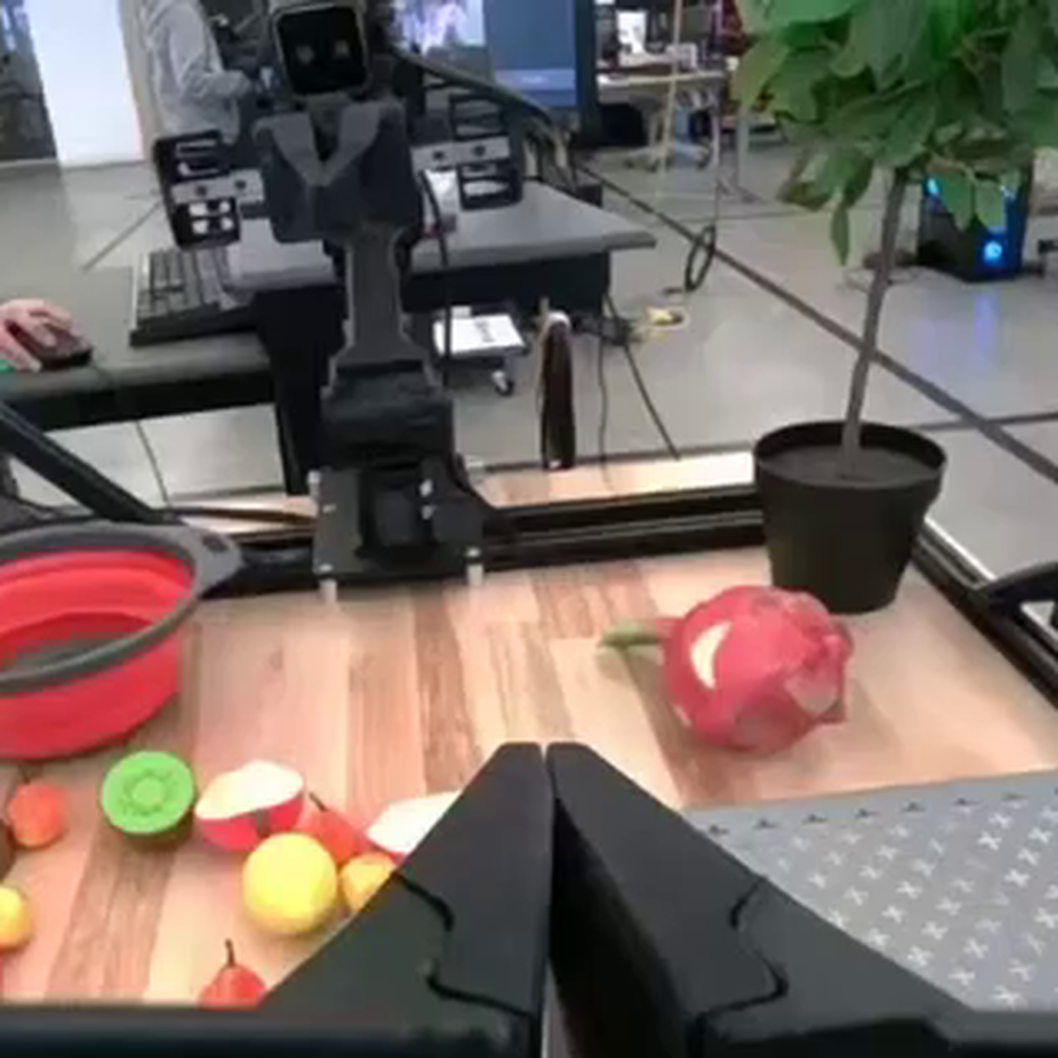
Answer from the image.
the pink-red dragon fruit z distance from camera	53.4 cm
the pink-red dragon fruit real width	9.5 cm
